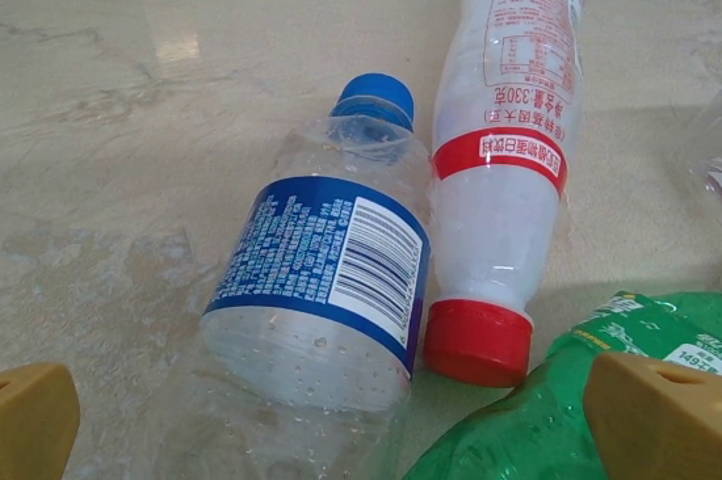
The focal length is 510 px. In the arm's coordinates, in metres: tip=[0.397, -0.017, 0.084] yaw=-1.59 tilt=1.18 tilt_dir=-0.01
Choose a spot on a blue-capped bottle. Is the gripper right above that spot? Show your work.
Blue-capped bottle: at (293, 390)
Spot straight below the gripper: (326, 415)
Error right in the image ~ -0.007 m
Error up in the image ~ 0.005 m
Image right, in the arm's axes = (cos(yaw), sin(yaw)) = (cos(-1.59), sin(-1.59)) = (-0.019, -1.000)
Image up, in the arm's axes = (-sin(yaw), cos(yaw)) = (1.000, -0.019)
Move = error right * image right + error up * image up = -0.007 * (-0.019, -1.000) + 0.005 * (1.000, -0.019) = (0.005, 0.007) m
New position = tip + move = (0.397, -0.017) + (0.005, 0.007) = (0.402, -0.010) m
Distance to move = sqrt(0.005**2 + 0.007**2) = 0.009 m
Lined up (within 0.02 m)? 0.009 < 0.02, so yes
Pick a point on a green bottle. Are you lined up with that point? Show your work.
Green bottle: at (524, 455)
Spot straight below the gripper: (326, 415)
Error right in the image ~ 0.043 m
Error up in the image ~ -0.005 m
Image right, in the arm's axes = (cos(yaw), sin(yaw)) = (cos(-1.59), sin(-1.59)) = (-0.019, -1.000)
Image up, in the arm's axes = (-sin(yaw), cos(yaw)) = (1.000, -0.019)
Move = error right * image right + error up * image up = 0.043 * (-0.019, -1.000) + (-0.005) * (1.000, -0.019) = (-0.006, -0.043) m
New position = tip + move = (0.397, -0.017) + (-0.006, -0.043) = (0.391, -0.060) m
Distance to move = sqrt((-0.006)**2 + (-0.043)**2) = 0.043 m
Lined up (within 0.02 m)? 0.043 >= 0.02, so no
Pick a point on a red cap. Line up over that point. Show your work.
Red cap: at (477, 340)
Spot straight below the gripper: (326, 415)
Error right in the image ~ 0.041 m
Error up in the image ~ 0.028 m
Image right, in the arm's axes = (cos(yaw), sin(yaw)) = (cos(-1.59), sin(-1.59)) = (-0.019, -1.000)
Image up, in the arm's axes = (-sin(yaw), cos(yaw)) = (1.000, -0.019)
Move = error right * image right + error up * image up = 0.041 * (-0.019, -1.000) + 0.028 * (1.000, -0.019) = (0.027, -0.042) m
New position = tip + move = (0.397, -0.017) + (0.027, -0.042) = (0.424, -0.059) m
Distance to move = sqrt(0.027**2 + (-0.042)**2) = 0.050 m
Lined up before the move (within 0.02 m)? 0.050 >= 0.02, so no
